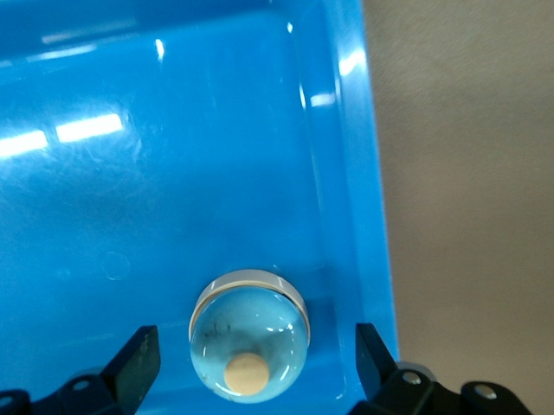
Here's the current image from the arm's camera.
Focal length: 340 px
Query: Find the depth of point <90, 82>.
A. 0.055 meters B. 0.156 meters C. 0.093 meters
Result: B
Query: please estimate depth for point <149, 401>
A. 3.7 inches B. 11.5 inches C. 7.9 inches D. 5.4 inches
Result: C
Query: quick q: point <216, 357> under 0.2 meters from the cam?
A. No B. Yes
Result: B
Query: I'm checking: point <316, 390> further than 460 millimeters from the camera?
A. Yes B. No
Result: B
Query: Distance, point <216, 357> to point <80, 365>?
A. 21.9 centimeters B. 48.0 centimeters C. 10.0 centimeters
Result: C
